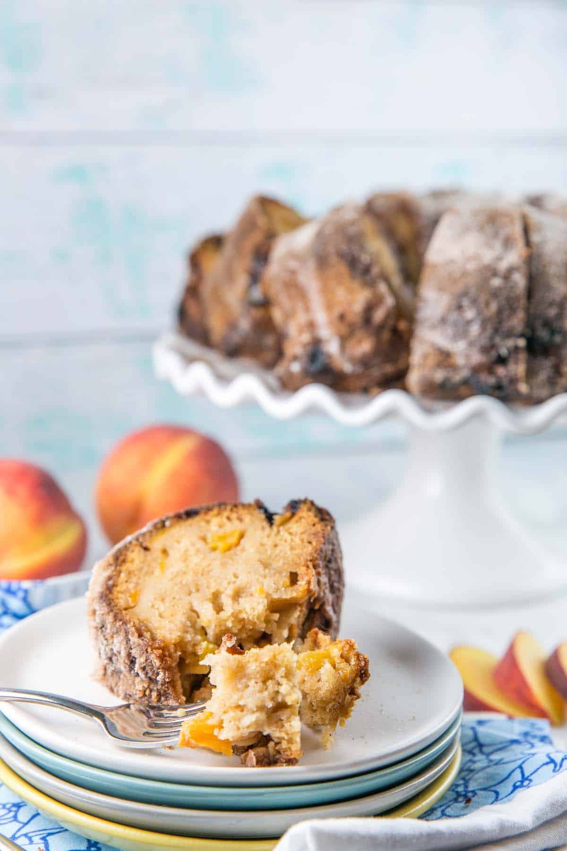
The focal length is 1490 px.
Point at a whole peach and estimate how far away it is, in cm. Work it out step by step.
Position in the image: (160, 476)
Endpoints: (96, 500), (225, 455)
Size in pixels = √((225 - 96)² + (500 - 455)²) = 137 px
True size ≈ 7.6 cm
Depth = focal length · true size / size in pixels = 1490 · 7.6 / 137 = 82.7 cm
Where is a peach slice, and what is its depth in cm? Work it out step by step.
Position in the image: (483, 682)
Endpoints: (456, 646), (512, 717)
Size in pixels = √((512 - 456)² + (717 - 646)²) = 90 px
True size ≈ 4.0 cm
Depth = focal length · true size / size in pixels = 1490 · 4.0 / 90 = 66.2 cm
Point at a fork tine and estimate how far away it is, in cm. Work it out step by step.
Position in the image: (175, 710)
Endpoints: (150, 713), (202, 707)
Size in pixels = √((202 - 150)² + (713 - 707)²) = 52 px
True size ≈ 1.9 cm
Depth = focal length · true size / size in pixels = 1490 · 1.9 / 52 = 54.4 cm
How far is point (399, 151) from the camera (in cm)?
112.3
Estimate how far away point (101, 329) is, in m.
1.08
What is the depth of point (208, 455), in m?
0.83
